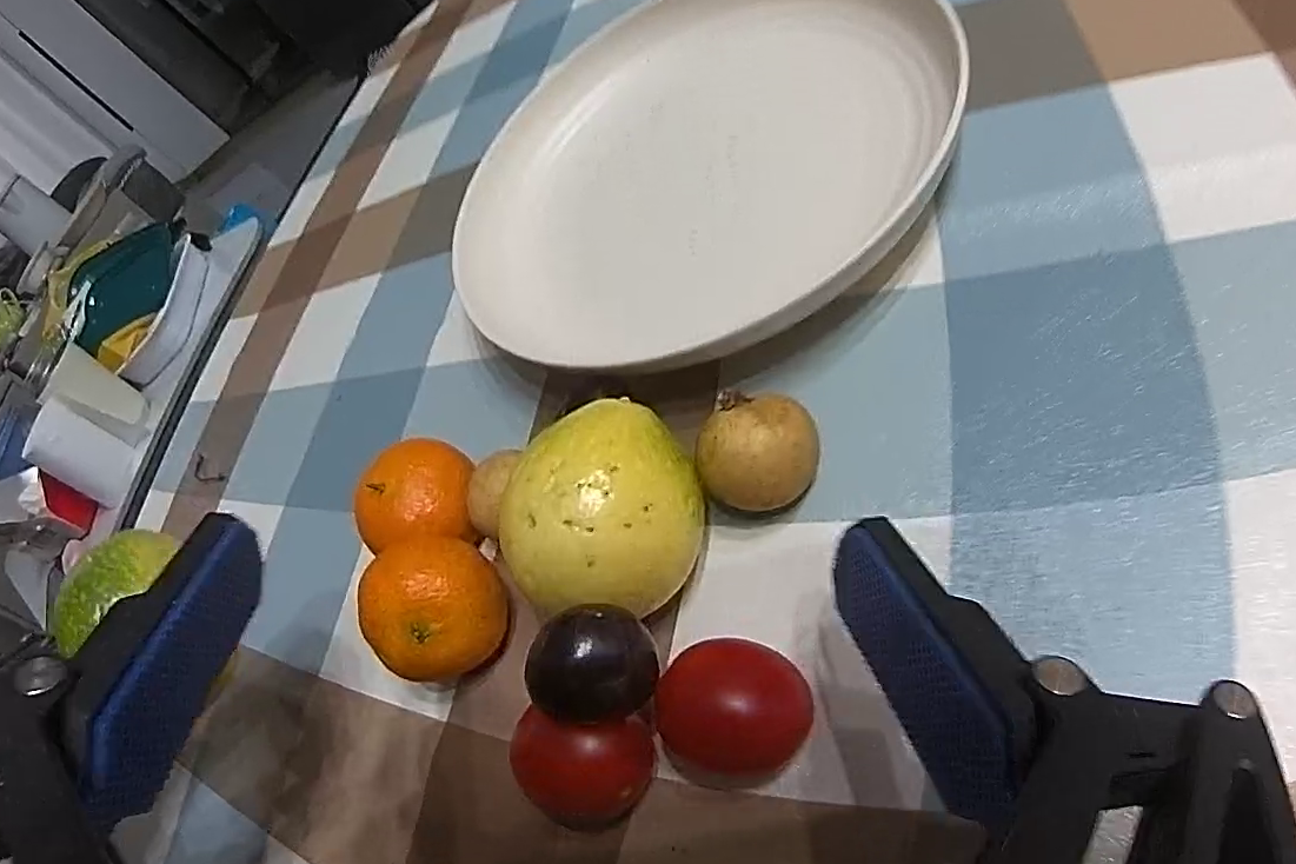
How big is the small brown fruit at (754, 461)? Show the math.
True size ≈ 3.5 cm
Edges: (742, 514), (772, 393)
Apparent size = √((772 - 742)² + (514 - 393)²) = 125 px
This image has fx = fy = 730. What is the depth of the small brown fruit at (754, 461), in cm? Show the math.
Depth = focal length × true size / apparent size = 730 × 3.5 / 125 = 20.4 cm
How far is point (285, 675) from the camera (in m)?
0.287
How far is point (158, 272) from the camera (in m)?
1.001
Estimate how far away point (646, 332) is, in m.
0.269
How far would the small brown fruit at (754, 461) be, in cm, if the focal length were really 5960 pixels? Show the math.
Depth = focal length × true size / apparent size = 5960 × 3.5 / 125 = 166.9 cm
